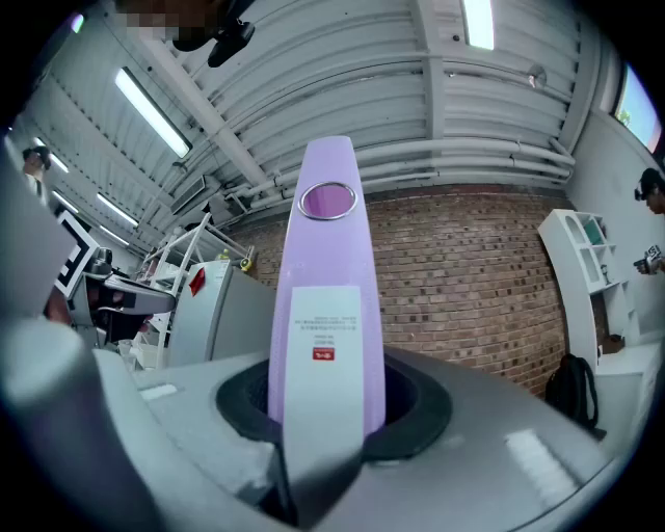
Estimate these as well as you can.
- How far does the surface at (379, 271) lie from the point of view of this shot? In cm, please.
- 114.6 cm
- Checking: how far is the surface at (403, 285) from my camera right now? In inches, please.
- 41.2 in
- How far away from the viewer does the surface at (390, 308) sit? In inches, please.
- 39.6 in
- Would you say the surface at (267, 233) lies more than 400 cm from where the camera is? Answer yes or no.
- No
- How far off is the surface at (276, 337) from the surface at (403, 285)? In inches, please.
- 43.9 in
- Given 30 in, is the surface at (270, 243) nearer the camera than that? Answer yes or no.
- No
